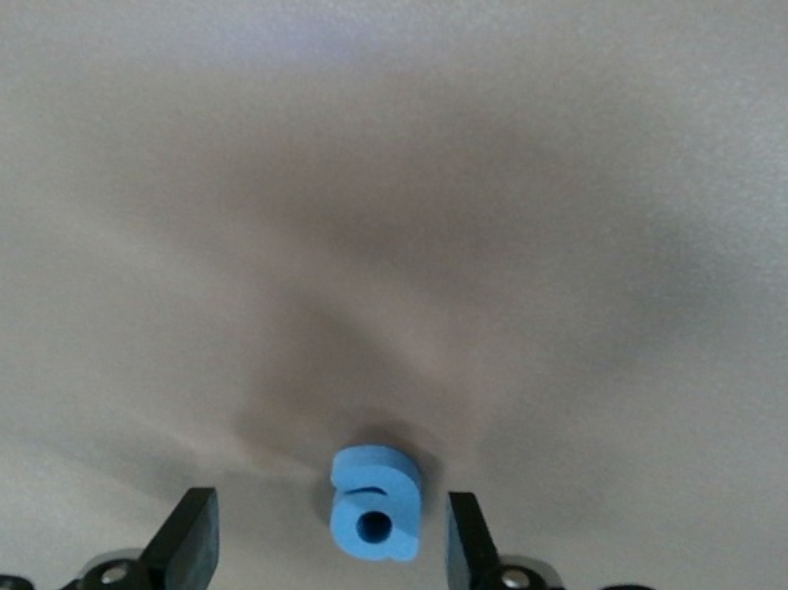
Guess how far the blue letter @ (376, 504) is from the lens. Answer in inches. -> 6.1 inches
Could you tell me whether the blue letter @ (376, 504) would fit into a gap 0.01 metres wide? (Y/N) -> N
